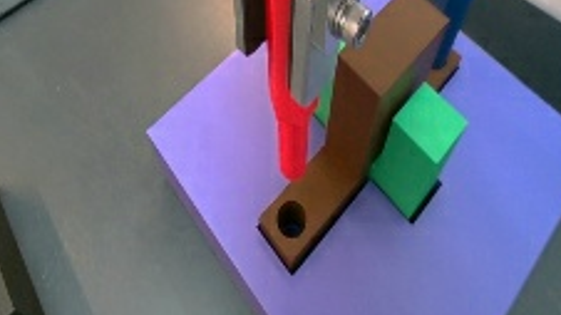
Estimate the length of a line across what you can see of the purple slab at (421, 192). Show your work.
Real size ~ 23.6 cm
Edge pixels: (255, 301), (550, 109)
Size in pixels = sqrt((550 - 255)**2 + (301 - 109)**2) = 352 px
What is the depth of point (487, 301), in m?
0.228
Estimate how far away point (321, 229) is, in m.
0.247
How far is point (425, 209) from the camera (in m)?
0.253
